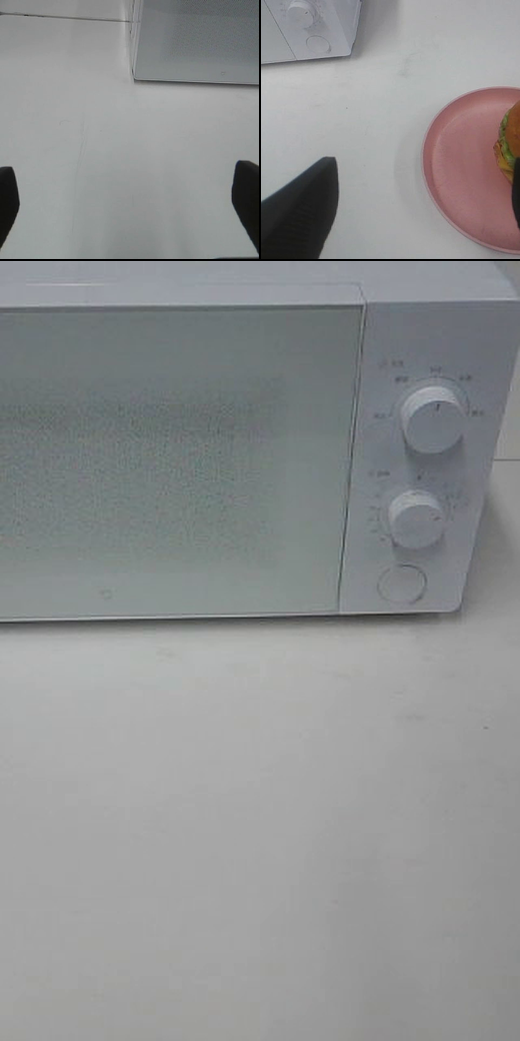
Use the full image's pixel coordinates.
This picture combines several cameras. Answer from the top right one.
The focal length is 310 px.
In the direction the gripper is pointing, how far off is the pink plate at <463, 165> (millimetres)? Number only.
225
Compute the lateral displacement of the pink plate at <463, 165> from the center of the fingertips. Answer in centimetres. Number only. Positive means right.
+5.0
